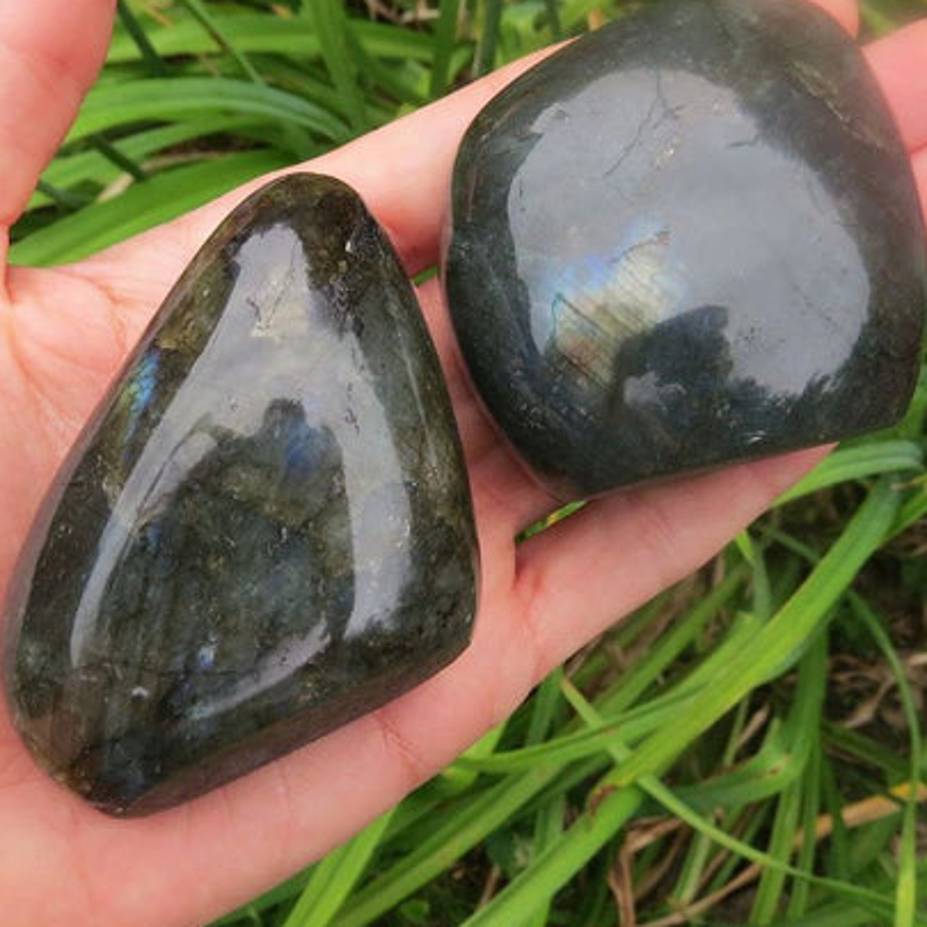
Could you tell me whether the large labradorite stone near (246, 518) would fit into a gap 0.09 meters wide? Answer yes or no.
yes
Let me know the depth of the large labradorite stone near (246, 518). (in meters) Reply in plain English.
Seen from the camera, the large labradorite stone near (246, 518) lies at a depth of 0.264 meters.
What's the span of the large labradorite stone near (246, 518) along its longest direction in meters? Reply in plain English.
The physical length of the large labradorite stone near (246, 518) comes to roughly 0.078 meters.
